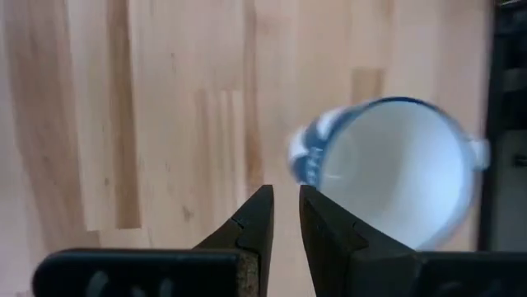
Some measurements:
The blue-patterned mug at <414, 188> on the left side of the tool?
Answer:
no
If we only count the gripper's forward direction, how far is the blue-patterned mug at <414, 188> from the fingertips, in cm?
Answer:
~2.7 centimeters
